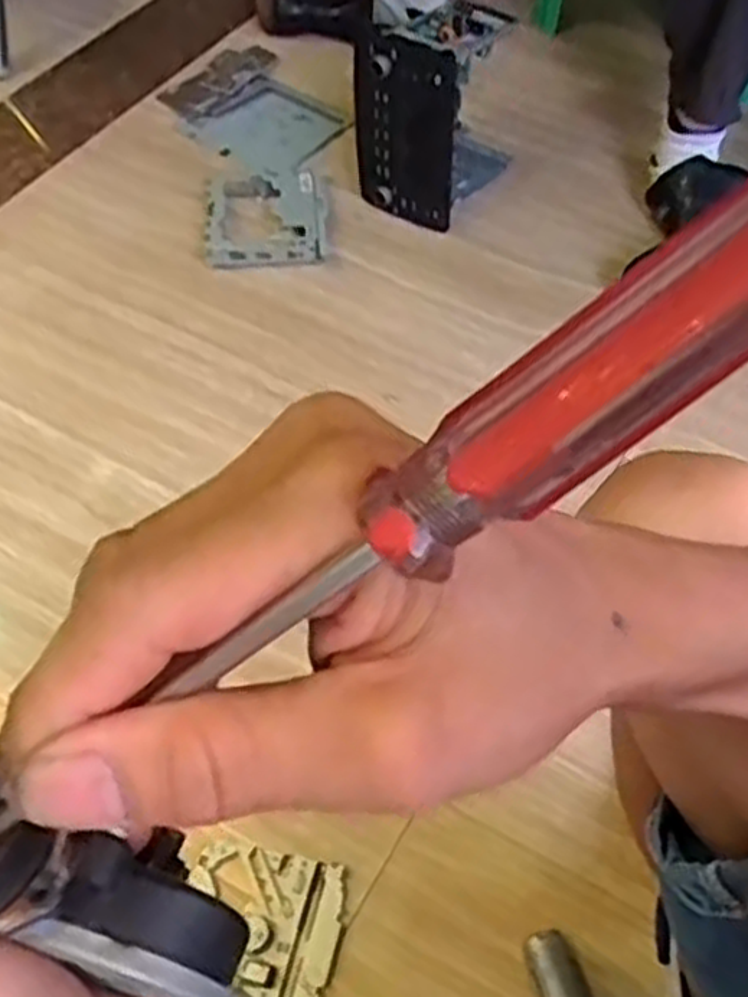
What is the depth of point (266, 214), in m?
1.117
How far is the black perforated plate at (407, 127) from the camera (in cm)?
107.8
